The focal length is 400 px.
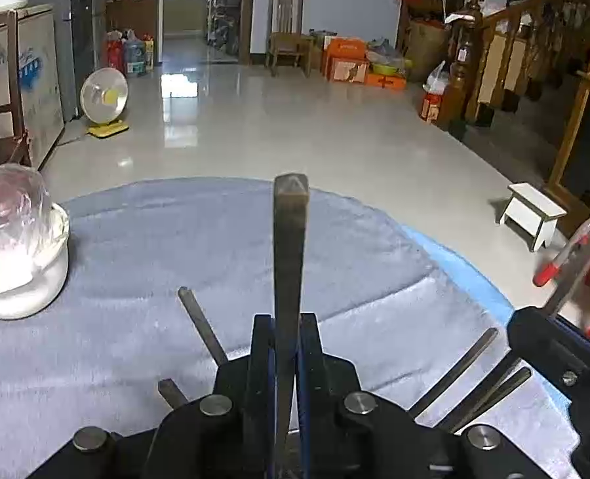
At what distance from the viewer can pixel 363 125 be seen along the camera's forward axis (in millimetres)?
2894

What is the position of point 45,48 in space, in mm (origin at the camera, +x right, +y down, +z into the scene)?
(-1397, -1064, 1759)

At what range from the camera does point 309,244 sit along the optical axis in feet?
1.954

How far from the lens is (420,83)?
13.720 feet

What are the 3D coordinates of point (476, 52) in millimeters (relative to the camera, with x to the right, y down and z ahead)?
(1400, -1397, 2599)

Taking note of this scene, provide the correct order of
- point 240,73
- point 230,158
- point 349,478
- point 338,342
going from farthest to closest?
point 240,73 → point 230,158 → point 338,342 → point 349,478

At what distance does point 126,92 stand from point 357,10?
3059 millimetres

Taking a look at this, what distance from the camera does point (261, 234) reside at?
60.2 cm

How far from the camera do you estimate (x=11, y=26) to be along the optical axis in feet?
3.308

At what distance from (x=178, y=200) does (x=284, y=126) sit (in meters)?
2.203

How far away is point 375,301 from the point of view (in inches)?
20.01

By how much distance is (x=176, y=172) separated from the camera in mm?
2018

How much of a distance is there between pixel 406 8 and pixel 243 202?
15.214ft

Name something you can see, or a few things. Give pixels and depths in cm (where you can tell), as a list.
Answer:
- plastic bag [7, 245]: 34.4 cm
- grey tablecloth [17, 396]: 32.1 cm
- dark square chopstick [290, 245]

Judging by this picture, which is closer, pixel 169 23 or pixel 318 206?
pixel 318 206

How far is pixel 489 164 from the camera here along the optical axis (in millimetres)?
2554

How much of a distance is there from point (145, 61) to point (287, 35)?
155.0cm

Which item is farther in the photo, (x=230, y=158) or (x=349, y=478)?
(x=230, y=158)
